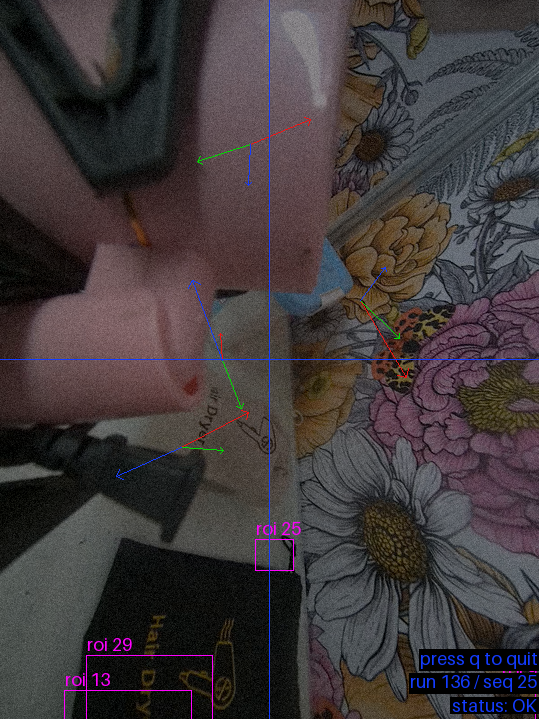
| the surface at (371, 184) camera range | 65.8 cm |
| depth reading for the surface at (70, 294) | 7.4 cm |
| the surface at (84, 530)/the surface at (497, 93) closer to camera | the surface at (84, 530) |
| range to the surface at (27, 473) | 22.5 cm |
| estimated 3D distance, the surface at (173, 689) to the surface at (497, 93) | 90.8 cm |
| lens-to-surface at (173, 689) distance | 26.6 cm |
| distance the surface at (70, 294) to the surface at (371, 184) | 71.9 cm |
